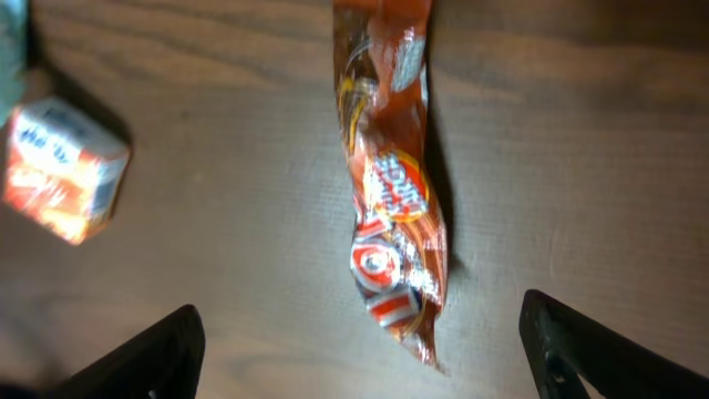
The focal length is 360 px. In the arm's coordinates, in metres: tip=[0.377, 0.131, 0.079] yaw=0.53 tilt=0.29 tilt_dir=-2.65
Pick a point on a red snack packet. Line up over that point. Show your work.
Red snack packet: at (400, 253)
Where the gripper would land: (396, 223)
Gap right in the picture ≈ 0.003 m
Gap up in the picture ≈ -0.015 m
Picture right, in the arm's axes = (cos(yaw), sin(yaw)) = (cos(0.53), sin(0.53)) = (0.863, 0.506)
Picture up, in the arm's axes = (-sin(yaw), cos(yaw)) = (-0.506, 0.863)
Move = gap right × picture right + gap up × picture up = 0.003 × (0.863, 0.506) + (-0.015) × (-0.506, 0.863) = (0.010, -0.011) m
New position = tip + move = (0.377, 0.131) + (0.010, -0.011) = (0.387, 0.120) m
Length of the move = √(0.010² + (-0.011)²) = 0.015 m
Lined up before the move (within 0.02 m)? 0.015 < 0.02, so yes
